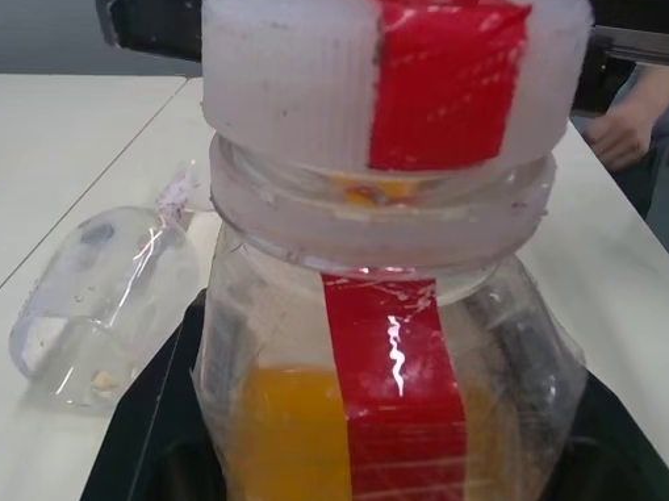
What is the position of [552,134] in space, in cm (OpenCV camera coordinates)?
(2.7, -1.4, 6.5)

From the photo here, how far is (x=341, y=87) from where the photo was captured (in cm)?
5.9

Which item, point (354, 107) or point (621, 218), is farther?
point (621, 218)

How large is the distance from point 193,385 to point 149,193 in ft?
1.144

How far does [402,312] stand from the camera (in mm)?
61

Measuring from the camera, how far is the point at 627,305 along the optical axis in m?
0.294

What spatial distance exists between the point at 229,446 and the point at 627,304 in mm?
291

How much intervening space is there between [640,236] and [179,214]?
30.7 centimetres

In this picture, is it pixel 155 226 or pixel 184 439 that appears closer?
pixel 184 439

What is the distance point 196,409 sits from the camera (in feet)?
0.203

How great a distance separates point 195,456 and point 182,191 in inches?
13.75

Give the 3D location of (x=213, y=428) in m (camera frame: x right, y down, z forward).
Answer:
(-0.014, 0.021, 0.061)

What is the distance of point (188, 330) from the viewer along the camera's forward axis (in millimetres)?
71

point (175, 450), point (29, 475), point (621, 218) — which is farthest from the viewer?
point (621, 218)

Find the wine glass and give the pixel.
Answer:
(104,308)

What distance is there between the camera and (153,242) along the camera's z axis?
9.98 inches

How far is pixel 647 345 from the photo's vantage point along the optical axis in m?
0.270

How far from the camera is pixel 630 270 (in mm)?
318
